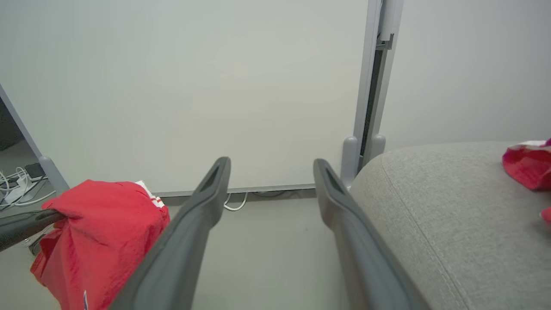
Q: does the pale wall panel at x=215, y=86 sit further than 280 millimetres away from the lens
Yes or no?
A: yes
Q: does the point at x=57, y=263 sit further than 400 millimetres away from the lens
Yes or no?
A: no
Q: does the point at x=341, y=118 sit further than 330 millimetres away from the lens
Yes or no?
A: yes
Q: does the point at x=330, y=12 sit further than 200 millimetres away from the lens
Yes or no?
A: yes
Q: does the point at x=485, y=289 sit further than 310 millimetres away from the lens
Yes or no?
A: no
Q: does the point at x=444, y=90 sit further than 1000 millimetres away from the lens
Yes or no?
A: no
